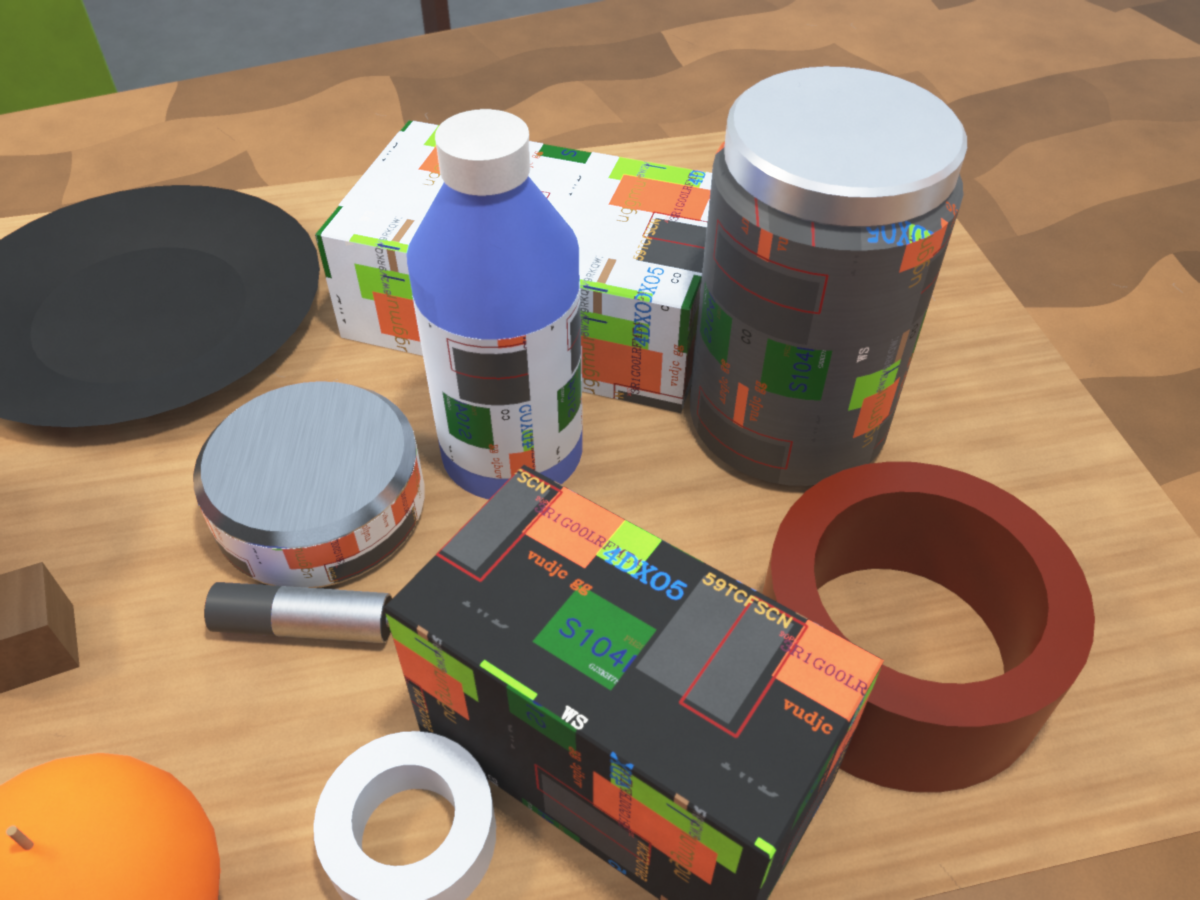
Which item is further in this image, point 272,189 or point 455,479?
point 272,189

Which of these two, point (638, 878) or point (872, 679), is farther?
point (638, 878)

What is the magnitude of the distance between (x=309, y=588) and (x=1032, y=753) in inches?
10.29

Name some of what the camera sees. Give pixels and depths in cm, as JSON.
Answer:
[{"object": "jar", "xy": [820, 267], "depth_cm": 33.5}, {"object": "plate", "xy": [146, 302], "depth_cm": 49.7}]

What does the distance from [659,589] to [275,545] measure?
0.15m

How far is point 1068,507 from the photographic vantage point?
418 millimetres

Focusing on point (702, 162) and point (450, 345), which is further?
point (702, 162)

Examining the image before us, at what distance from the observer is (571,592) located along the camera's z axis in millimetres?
294

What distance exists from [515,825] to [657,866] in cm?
5.6

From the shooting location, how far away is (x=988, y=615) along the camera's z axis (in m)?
0.38

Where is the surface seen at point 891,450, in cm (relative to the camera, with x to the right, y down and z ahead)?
(12.6, 0.0, 43.8)

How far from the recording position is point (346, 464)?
0.39 m

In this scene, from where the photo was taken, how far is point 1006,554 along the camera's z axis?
0.35 meters

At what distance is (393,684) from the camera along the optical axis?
1.193 ft

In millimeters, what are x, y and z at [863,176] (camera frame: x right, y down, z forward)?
(83, -87, 320)

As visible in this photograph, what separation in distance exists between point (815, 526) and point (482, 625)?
0.13 meters

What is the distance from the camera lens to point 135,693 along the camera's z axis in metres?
0.36

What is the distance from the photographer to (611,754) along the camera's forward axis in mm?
262
